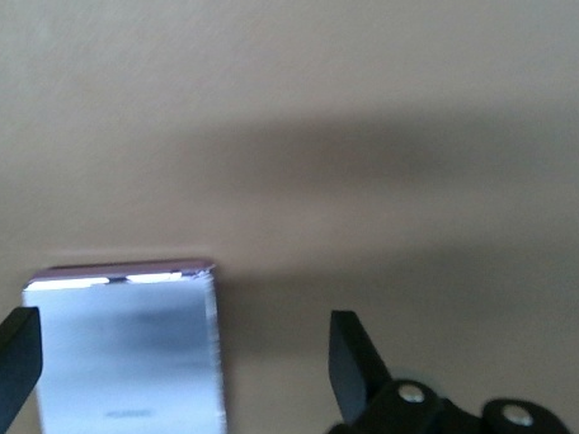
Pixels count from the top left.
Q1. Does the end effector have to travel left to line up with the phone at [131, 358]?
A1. yes

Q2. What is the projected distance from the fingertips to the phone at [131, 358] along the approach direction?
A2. around 0.029 m

